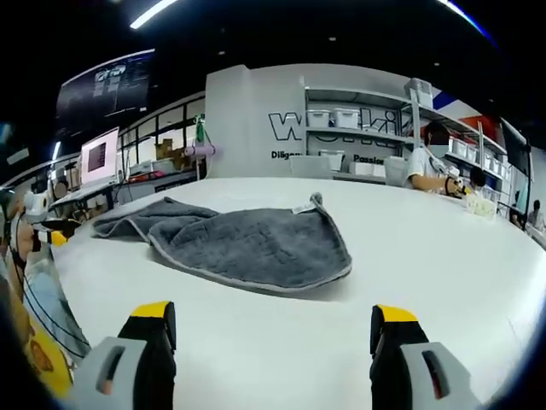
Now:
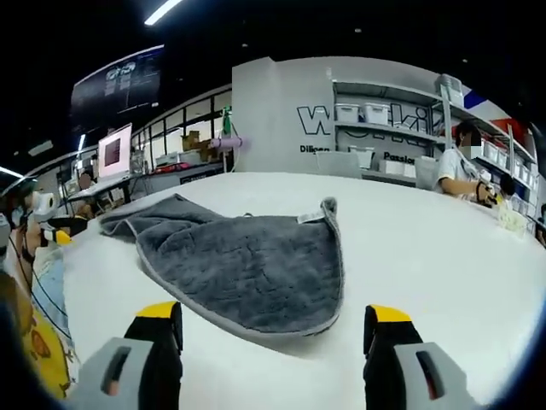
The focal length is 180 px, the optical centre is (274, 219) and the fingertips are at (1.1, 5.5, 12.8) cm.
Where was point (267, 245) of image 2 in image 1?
[275, 230]
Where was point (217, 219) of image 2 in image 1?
[220, 213]
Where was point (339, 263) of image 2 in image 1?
[338, 237]
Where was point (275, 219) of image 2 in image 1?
[273, 210]
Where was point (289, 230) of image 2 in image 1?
[289, 218]
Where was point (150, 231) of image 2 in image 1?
[161, 225]
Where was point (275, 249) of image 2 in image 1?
[283, 233]
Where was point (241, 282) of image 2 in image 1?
[264, 258]
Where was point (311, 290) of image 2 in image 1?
[321, 258]
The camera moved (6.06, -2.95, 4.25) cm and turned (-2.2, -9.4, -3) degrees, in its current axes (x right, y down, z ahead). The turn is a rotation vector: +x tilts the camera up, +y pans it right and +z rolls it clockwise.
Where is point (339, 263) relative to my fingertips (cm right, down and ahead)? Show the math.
Match in image 1: (338, 237)
Lens distortion: small
Corrected for the turn = (338, 237) rotated by (2.2, 9.4, 3) degrees = (372, 236)
Parallax in x = 372 - 339 = 33 px
Pixels from centre = 372 - 274 = 98 px
Depth = (focal length * move right - pixels from centre * move ahead) / parallax = (180 * 6.06 - 98 * 4.25) / 33 = (1090.8 - 416.5) / 33 = 674.3 / 33 = 20.4 cm
Right of the camera: about 7.9 cm
Down from the camera: about 5.3 cm
From the fingertips = (right, down, depth) - fingertips = (7.9, 5.3, 20.4) - (1.1, 5.5, 12.8) = (6.8, -0.2, 7.6) cm
Between the fingers? no
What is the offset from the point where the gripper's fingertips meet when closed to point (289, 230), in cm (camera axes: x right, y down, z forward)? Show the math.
Match in image 1: (289, 218)
Lens distortion: small
Corrected for the turn = (289, 218) rotated by (2.2, 9.4, 3) degrees = (320, 213)
Parallax in x = 320 - 289 = 31 px
Pixels from centre = 320 - 274 = 46 px
Depth = (focal length * move right - pixels from centre * move ahead) / parallax = (180 * 6.06 - 46 * 4.25) / 31 = (1090.8 - 195.5) / 31 = 895.3 / 31 = 28.9 cm
Right of the camera: about 2.5 cm
Down from the camera: about 1.6 cm
From the fingertips = (right, down, depth) - fingertips = (2.5, 1.6, 28.9) - (1.1, 5.5, 12.8) = (1.4, -3.9, 16.1) cm
Between the fingers? no
